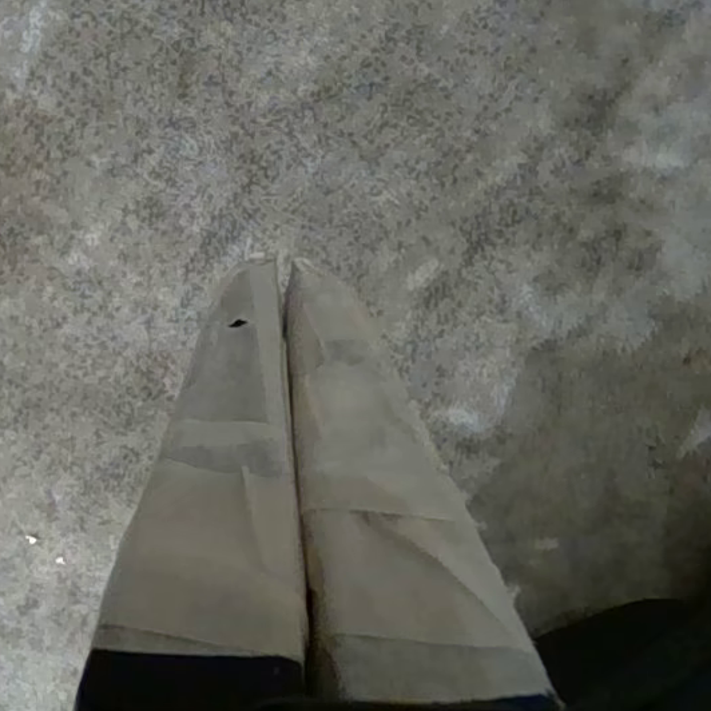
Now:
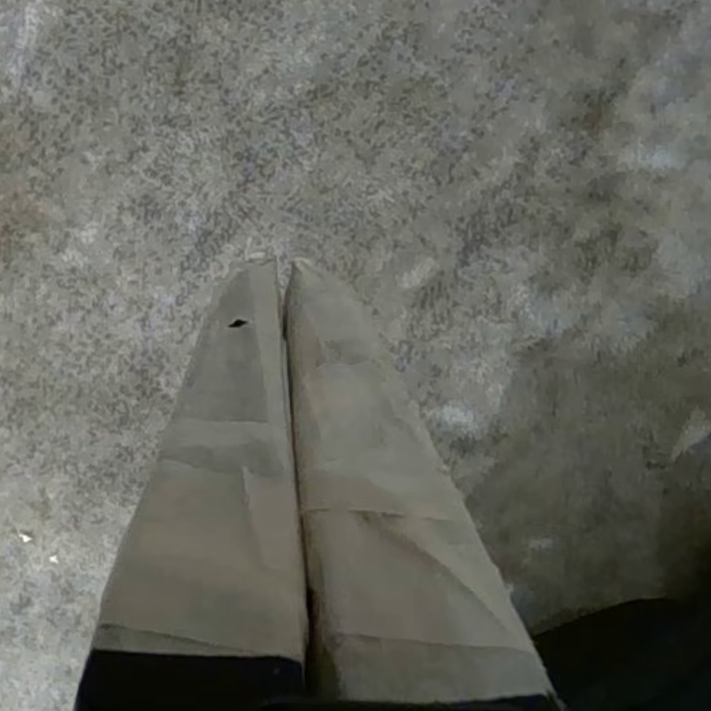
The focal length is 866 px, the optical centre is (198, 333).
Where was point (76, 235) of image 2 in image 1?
[81, 238]
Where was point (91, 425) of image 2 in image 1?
[97, 427]
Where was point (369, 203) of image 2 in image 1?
[373, 204]
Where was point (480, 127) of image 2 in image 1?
[484, 128]
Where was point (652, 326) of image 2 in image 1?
[657, 326]
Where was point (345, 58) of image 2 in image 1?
[348, 59]
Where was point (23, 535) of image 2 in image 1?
[29, 536]
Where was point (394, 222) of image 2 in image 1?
[398, 223]
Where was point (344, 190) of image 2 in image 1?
[348, 191]
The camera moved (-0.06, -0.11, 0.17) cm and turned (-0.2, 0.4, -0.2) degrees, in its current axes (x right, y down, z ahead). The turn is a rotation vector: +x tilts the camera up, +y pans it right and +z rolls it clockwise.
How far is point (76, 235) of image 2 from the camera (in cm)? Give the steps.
Same point in image 1: (81, 238)
Lens distortion: small
Corrected for the turn = (81, 238) rotated by (0.2, -0.4, 0.2) degrees = (75, 234)
Disparity in x = 75 - 76 = -1 px, too small to triangulate
Estimated depth: about 51.2 cm
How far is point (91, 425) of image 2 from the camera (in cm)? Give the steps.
Same point in image 1: (97, 427)
Lens distortion: small
Corrected for the turn = (97, 427) rotated by (0.2, -0.4, 0.2) degrees = (91, 424)
Disparity in y = 424 - 425 = -1 px, too small to triangulate
Estimated depth: about 53.4 cm
